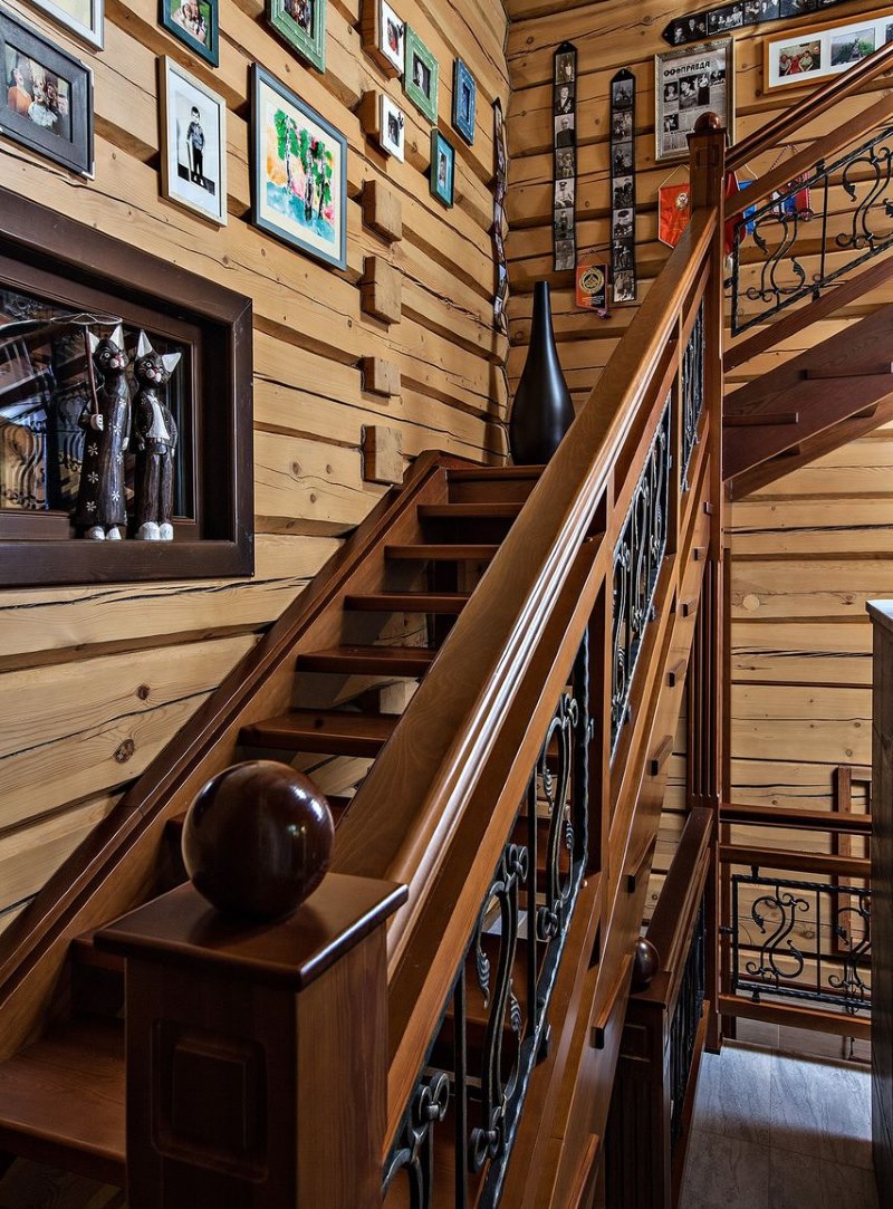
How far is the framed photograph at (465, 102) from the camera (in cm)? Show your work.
Edges: (465, 64), (463, 140)
Physical size ≈ 32.8 cm
Size in pixels = sqrt((465 - 463)^2 + (140 - 64)^2) = 76 px
Focal length ≈ 860 px
Depth = focal length * physical size / size in pixels = 860 * 32.8 / 76 = 371.2 cm
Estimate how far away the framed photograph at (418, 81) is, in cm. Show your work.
Edges: (406, 26), (434, 125)
Physical size ≈ 38.6 cm
Size in pixels = sqrt((434 - 406)^2 + (125 - 26)^2) = 103 px
Depth = focal length * physical size / size in pixels = 860 * 38.6 / 103 = 322.3 cm
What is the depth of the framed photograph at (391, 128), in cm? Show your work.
Edges: (381, 93), (403, 162)
Physical size ≈ 25.1 cm
Size in pixels = sqrt((403 - 381)^2 + (162 - 93)^2) = 72 px
Depth = focal length * physical size / size in pixels = 860 * 25.1 / 72 = 299.8 cm
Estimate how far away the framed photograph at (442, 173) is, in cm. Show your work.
Edges: (442, 135), (442, 204)
Physical size ≈ 28.1 cm
Size in pixels = 204 - 135 = 69 px
Depth = focal length * physical size / size in pixels = 860 * 28.1 / 69 = 350.2 cm
